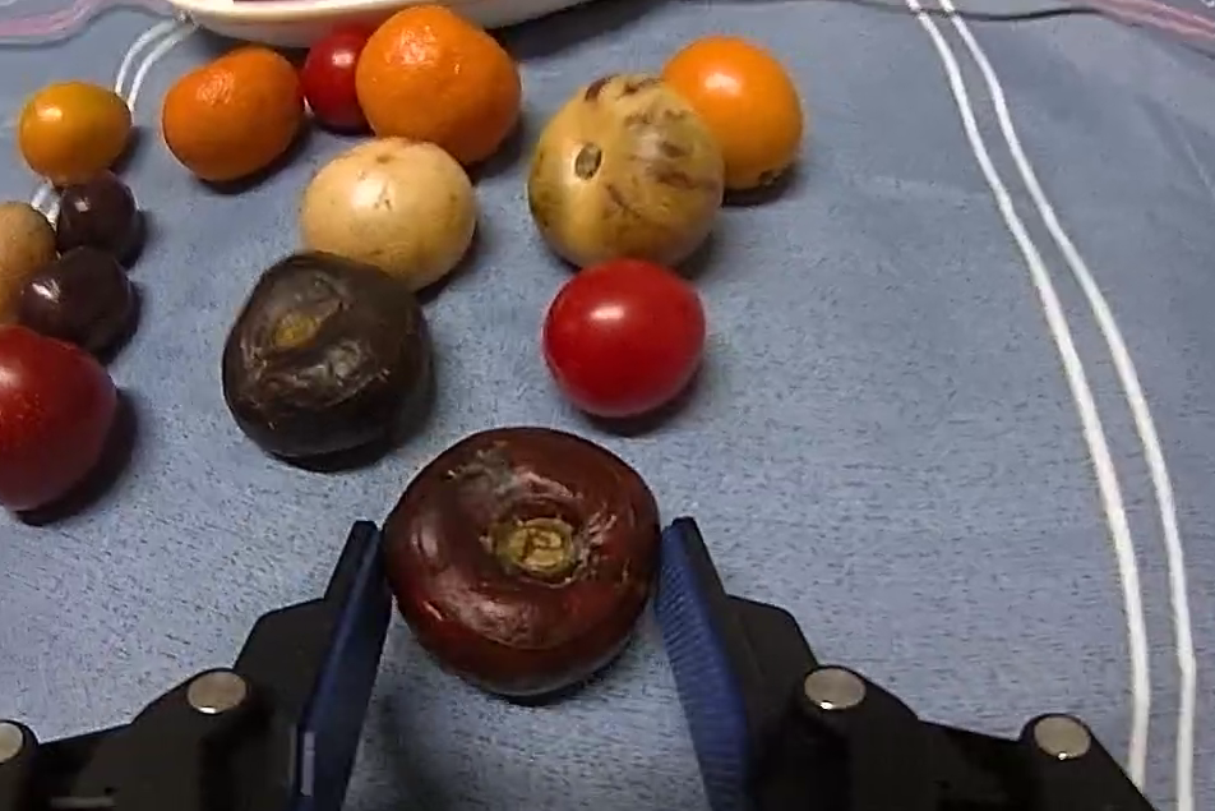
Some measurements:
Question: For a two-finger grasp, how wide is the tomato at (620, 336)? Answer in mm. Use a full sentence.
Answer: The width across the tomato at (620, 336) works out to 30 mm.

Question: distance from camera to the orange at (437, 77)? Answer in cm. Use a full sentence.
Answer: From where the picture was taken, the orange at (437, 77) is about 18.8 cm away.

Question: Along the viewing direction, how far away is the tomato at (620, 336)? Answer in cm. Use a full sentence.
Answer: The tomato at (620, 336) sits 14.1 cm from the camera.

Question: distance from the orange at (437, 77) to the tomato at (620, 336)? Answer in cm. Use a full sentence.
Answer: Measured point to point, the orange at (437, 77) and the tomato at (620, 336) are 9.0 cm apart.

